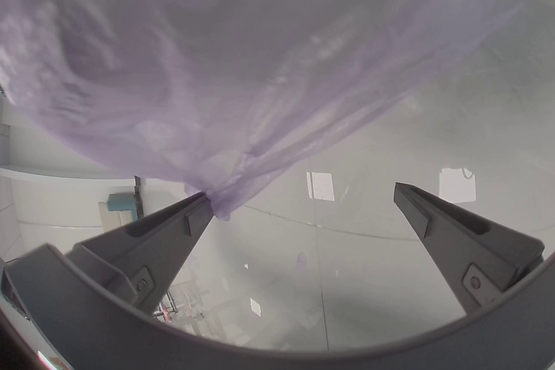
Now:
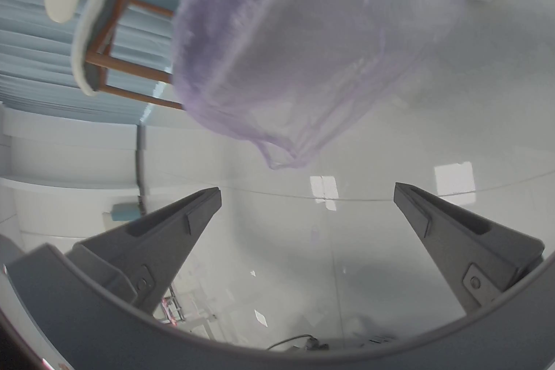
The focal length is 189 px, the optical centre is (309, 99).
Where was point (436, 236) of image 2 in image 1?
on the gripper
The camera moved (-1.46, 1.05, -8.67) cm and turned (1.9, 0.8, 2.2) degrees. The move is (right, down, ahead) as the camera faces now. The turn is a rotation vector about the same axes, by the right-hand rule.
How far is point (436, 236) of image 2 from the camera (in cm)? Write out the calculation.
Same point in image 1: it moves with the camera, so can't triangulate
Depth by eye: about 5.6 cm
